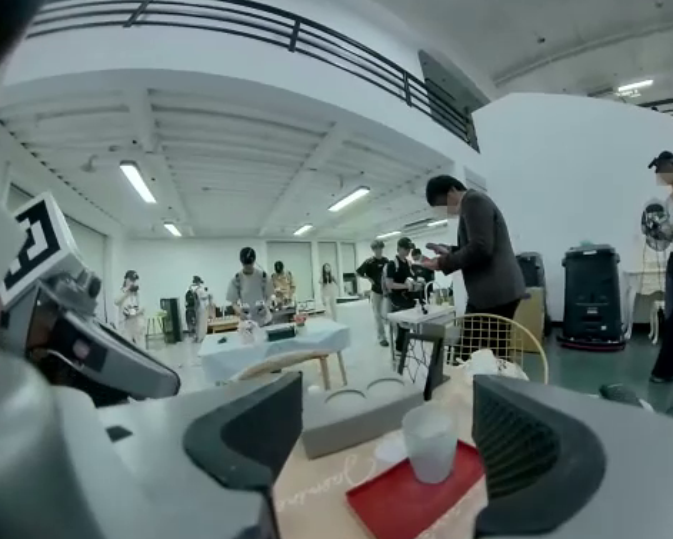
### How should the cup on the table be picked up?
Gently by its sides, keeping it upright

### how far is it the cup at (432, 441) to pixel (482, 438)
0.22 m

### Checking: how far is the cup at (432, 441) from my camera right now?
0.21 m

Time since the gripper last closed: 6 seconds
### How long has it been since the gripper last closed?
It has been 6 seconds since the gripper last closed.

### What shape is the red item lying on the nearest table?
Flat and rectangular

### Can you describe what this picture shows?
A gripper reaches over a table with a cup on it in a large white room, where several people stand around other tables.

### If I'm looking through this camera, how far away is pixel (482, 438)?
0.06 m

